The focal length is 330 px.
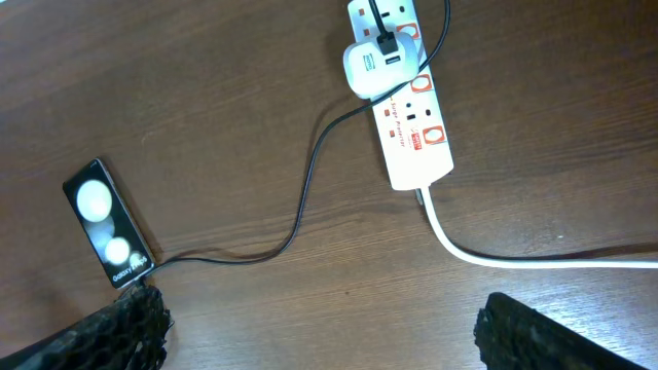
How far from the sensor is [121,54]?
17.18 inches

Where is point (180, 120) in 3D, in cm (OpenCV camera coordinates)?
(-18.4, -8.0, 42.1)

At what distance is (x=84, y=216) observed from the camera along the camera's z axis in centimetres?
44.4

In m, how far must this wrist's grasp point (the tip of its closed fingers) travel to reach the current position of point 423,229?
0.289

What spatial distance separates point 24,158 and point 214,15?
0.347m

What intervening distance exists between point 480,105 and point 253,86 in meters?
0.257

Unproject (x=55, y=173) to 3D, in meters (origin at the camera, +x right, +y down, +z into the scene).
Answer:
(-0.380, -0.016, 0.463)

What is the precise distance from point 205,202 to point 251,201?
0.062 meters

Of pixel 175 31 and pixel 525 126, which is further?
pixel 175 31

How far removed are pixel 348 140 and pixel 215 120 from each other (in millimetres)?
167

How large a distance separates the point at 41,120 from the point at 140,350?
0.537 metres

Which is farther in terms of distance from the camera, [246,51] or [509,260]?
[246,51]

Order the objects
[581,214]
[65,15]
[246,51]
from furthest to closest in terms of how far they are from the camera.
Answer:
[65,15]
[246,51]
[581,214]

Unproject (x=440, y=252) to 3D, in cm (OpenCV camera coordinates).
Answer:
(12.4, 7.4, 36.1)

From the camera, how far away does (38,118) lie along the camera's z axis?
46.7cm

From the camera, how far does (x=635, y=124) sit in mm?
321

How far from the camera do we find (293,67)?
0.389 m

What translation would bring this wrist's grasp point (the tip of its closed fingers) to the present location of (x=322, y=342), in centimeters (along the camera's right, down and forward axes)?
(-0.4, 15.1, 29.5)

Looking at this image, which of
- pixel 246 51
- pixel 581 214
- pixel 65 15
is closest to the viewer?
pixel 581 214

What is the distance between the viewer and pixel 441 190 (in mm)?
359

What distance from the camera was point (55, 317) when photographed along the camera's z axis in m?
0.469

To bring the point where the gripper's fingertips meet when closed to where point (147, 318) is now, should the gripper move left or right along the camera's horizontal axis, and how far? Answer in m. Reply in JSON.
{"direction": "left", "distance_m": 0.046}

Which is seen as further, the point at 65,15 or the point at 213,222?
the point at 65,15

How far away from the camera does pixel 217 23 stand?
1.337 feet

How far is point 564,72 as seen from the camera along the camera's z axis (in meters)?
0.333

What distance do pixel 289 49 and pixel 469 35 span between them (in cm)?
19.8

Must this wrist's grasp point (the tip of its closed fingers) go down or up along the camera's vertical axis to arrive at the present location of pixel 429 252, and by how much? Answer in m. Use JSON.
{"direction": "down", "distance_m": 0.039}
